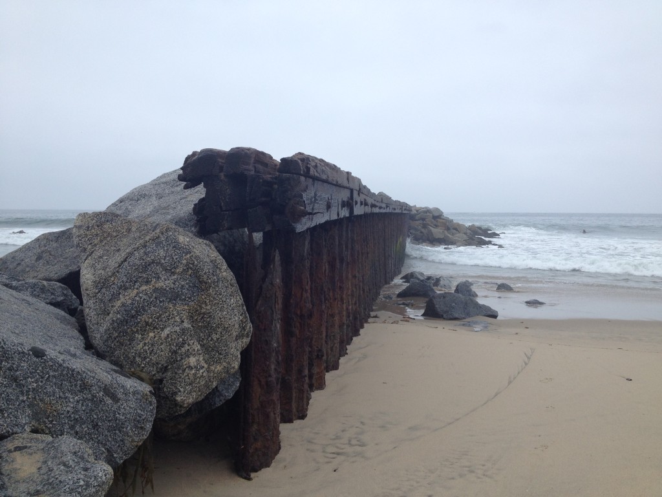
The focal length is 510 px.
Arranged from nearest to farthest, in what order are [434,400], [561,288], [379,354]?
[434,400], [379,354], [561,288]

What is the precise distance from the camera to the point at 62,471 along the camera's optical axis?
184cm

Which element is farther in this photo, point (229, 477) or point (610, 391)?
point (610, 391)

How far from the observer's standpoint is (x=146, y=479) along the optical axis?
2.76m

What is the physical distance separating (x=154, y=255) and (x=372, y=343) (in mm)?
4524

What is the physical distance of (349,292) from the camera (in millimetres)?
6668

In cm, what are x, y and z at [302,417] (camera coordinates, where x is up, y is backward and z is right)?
(-141, -424, -23)

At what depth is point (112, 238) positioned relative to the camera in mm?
3207

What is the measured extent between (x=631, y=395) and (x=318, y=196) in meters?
3.63

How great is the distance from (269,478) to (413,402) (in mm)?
1857

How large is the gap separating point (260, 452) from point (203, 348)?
1.00 m

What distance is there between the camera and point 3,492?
5.65ft

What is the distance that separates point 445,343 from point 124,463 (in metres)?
4.87

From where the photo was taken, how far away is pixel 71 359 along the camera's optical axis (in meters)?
2.28

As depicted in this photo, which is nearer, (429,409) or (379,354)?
(429,409)

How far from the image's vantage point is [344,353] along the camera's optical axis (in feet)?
20.5

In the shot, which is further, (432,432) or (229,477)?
(432,432)

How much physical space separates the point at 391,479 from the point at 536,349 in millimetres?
4004

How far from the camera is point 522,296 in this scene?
13.1 meters

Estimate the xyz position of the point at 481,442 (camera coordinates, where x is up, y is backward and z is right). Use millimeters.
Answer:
(-1508, -3957, 1172)

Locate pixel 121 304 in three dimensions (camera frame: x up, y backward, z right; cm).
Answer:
(-30, -270, -111)

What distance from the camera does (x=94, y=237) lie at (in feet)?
10.7

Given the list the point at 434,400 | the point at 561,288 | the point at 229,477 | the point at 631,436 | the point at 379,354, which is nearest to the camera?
the point at 229,477
